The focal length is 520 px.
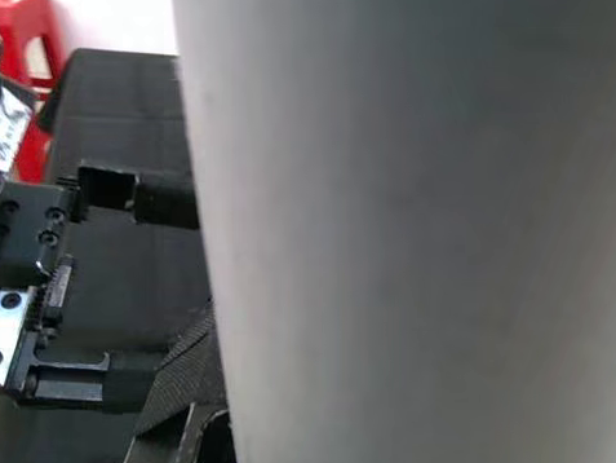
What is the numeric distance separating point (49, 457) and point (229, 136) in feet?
0.70

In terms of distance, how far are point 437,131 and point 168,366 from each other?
0.05 m

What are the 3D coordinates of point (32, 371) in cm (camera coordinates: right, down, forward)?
(-9.8, 5.0, 19.4)

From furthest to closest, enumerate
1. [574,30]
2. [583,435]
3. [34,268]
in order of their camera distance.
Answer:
[34,268] > [583,435] > [574,30]

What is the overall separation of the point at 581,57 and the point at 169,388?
0.06m

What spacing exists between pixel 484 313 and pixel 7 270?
0.576ft

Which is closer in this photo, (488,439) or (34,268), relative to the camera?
(488,439)

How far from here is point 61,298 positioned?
7.66 inches

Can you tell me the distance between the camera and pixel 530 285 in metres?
0.04

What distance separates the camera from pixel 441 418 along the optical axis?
53 mm

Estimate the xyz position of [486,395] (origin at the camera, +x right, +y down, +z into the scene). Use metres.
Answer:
(0.017, 0.016, 0.051)

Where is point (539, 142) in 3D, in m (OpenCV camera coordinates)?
(0.017, -0.007, 0.038)

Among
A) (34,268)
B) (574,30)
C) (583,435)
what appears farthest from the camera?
(34,268)

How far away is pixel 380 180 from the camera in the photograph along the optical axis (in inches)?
1.64

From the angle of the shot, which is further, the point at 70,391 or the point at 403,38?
the point at 70,391

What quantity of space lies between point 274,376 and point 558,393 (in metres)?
0.03

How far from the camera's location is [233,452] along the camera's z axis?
67 mm

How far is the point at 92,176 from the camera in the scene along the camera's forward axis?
0.20 m

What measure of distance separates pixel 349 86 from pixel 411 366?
0.03m

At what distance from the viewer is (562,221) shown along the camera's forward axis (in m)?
0.04

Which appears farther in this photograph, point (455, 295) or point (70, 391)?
point (70, 391)

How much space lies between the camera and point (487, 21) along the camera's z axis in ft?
0.11

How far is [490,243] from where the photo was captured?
0.04 metres
